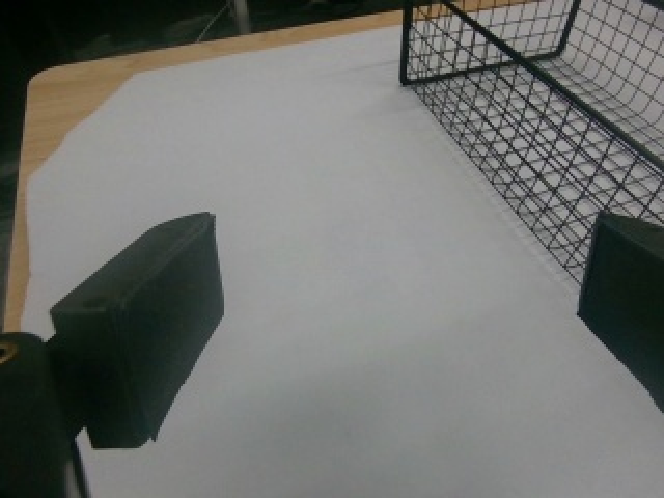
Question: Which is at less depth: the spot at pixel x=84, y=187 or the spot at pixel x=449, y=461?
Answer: spot at pixel x=449, y=461

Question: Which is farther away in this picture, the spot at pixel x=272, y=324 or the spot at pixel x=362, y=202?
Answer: spot at pixel x=362, y=202

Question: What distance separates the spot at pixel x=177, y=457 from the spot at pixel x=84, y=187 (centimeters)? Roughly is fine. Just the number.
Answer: 18

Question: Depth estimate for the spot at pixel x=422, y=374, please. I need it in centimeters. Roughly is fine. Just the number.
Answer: 18

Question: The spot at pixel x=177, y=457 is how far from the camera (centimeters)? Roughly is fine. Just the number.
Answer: 17

